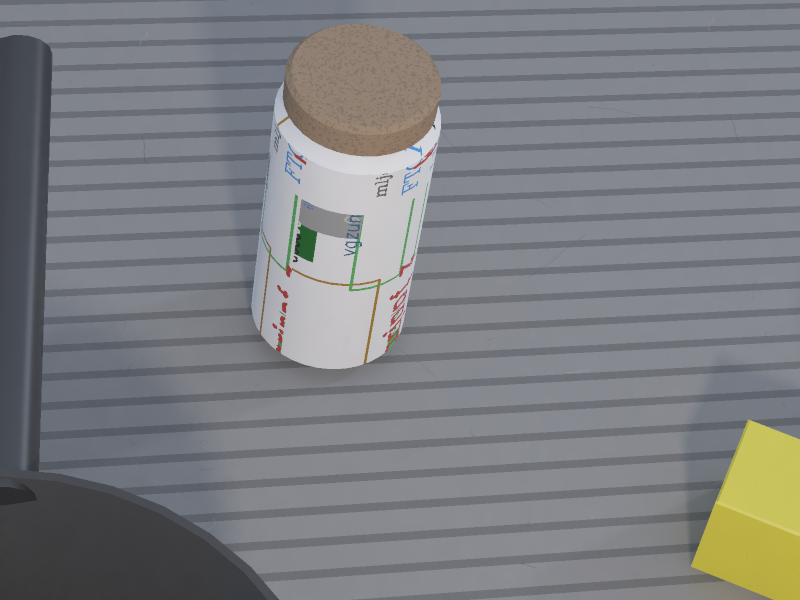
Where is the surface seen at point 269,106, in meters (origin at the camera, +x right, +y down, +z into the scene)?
(-0.056, -0.083, 1.027)

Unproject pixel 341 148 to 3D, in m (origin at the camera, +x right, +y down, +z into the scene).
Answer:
(-0.021, -0.053, 0.841)

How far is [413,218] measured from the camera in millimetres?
882

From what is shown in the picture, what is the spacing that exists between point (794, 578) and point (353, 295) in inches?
7.61

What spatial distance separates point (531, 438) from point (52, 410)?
0.184 meters

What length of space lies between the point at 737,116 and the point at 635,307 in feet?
0.419

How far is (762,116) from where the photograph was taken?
1060 millimetres

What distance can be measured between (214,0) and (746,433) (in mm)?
331

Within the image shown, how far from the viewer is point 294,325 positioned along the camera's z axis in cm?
91.6

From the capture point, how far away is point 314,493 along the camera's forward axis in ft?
2.947

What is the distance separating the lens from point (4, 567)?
78.2 cm

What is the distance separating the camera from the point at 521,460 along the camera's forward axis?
920 mm

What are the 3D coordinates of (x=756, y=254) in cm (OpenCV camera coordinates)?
(15.0, -1.9, 100.6)

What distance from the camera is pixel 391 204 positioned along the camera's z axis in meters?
0.864

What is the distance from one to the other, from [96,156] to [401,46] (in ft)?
0.612

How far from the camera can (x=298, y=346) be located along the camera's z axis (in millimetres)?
923

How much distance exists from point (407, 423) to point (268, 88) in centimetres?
18.6

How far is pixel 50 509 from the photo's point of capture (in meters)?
0.759
